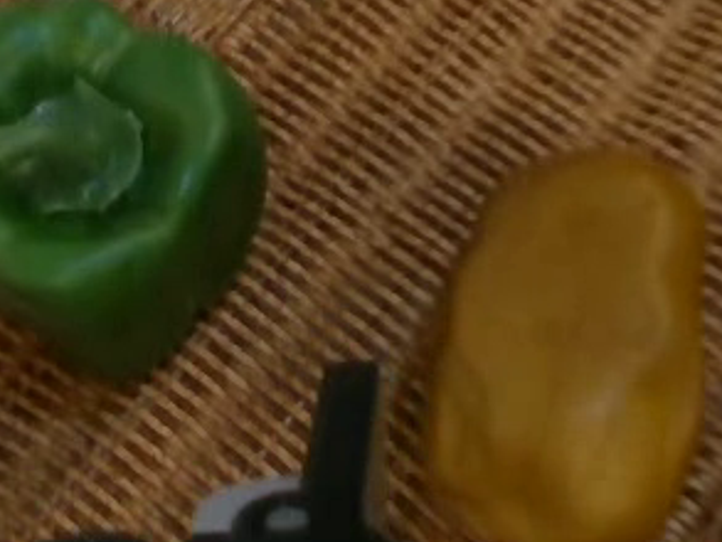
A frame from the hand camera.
From the lens, the green pepper near (82, 173) is about 311 mm away.
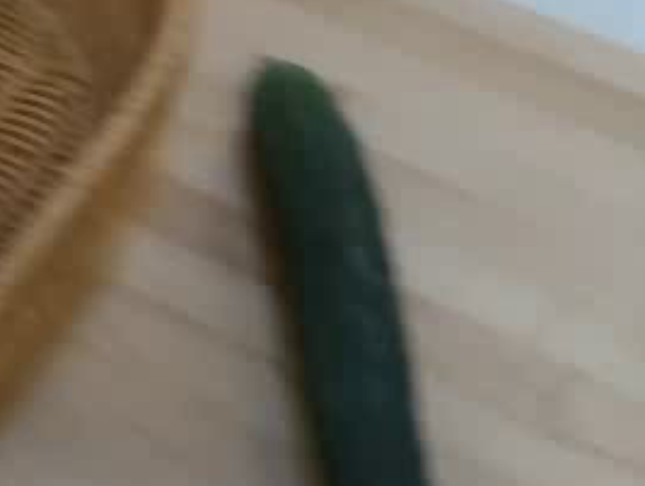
From the lens, the cucumber near (365, 436) is about 438 mm away.
